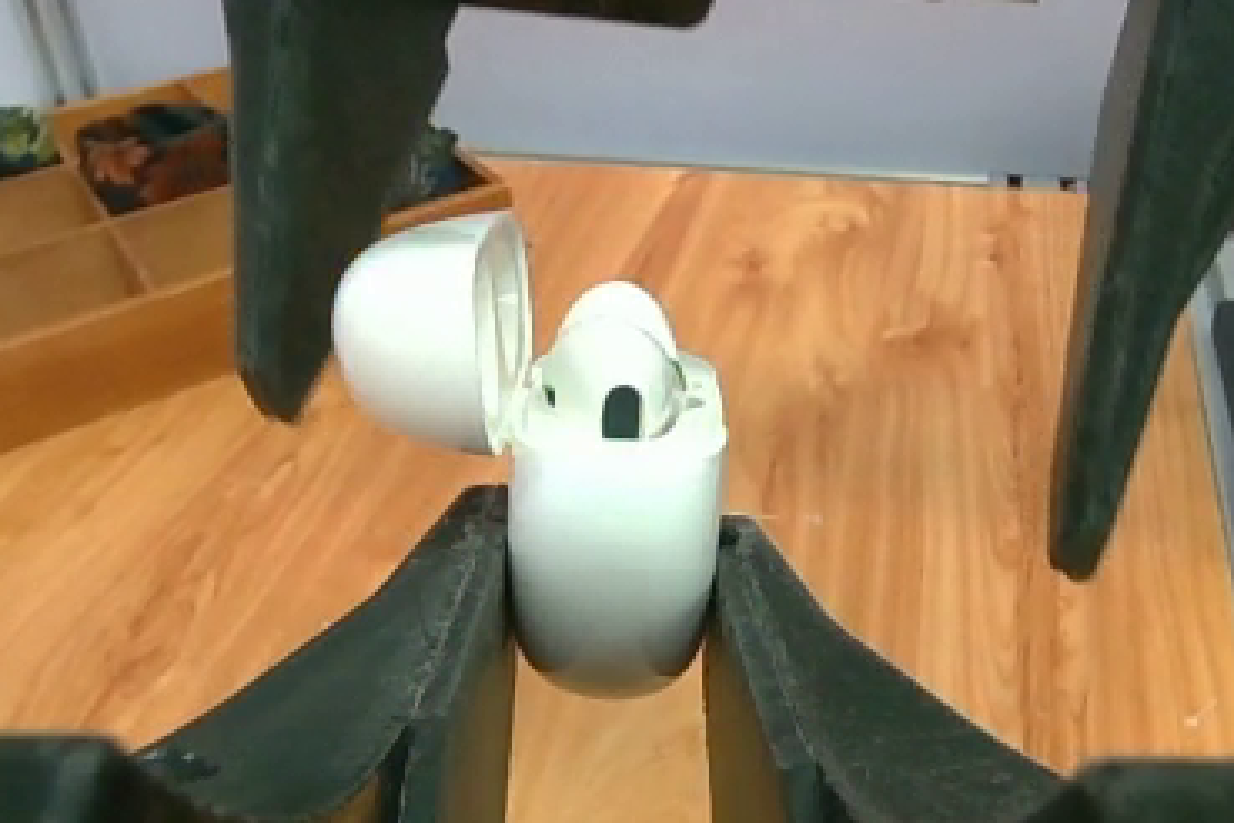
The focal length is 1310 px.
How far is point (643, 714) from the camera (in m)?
0.418
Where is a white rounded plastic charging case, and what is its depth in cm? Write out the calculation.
Position in the image: (613, 429)
Edge pixels: (428, 224), (701, 634)
Size in pixels = √((701 − 428)² + (634 − 224)²) = 493 px
Real size ≈ 4.6 cm
Depth = focal length × real size / size in pixels = 1310 × 4.6 / 493 = 12.2 cm
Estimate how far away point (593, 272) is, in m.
0.659
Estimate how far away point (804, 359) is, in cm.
58.2
